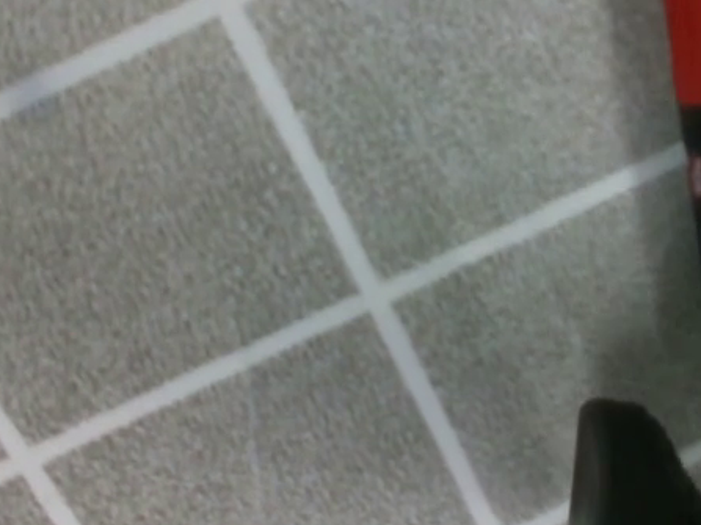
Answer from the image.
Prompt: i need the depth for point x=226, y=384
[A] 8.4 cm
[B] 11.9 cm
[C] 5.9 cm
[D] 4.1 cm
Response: [B] 11.9 cm

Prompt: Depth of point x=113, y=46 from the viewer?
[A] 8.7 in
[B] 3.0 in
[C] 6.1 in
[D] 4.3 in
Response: [D] 4.3 in

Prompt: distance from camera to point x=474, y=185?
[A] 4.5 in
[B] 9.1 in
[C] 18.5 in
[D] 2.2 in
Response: [A] 4.5 in

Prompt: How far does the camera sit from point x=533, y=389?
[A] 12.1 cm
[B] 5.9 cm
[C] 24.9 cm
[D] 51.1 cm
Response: [A] 12.1 cm

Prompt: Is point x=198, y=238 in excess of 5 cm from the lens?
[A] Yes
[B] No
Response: [A] Yes

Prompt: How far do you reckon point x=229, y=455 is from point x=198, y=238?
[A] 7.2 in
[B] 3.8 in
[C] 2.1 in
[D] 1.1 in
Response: [D] 1.1 in

